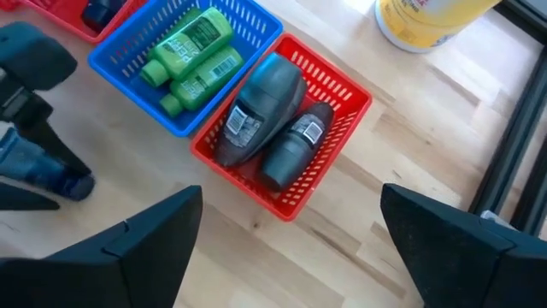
Pretend the robot grabs the red basket at column 347, row 94 and brings it to the blue basket at column 128, row 73. Does the gripper carry it left or right in the frame?
(A) left (B) right
Answer: A
To avoid the blue basket at column 128, row 73, does the gripper need to move down or up in the image?
(A) up (B) down
Answer: B
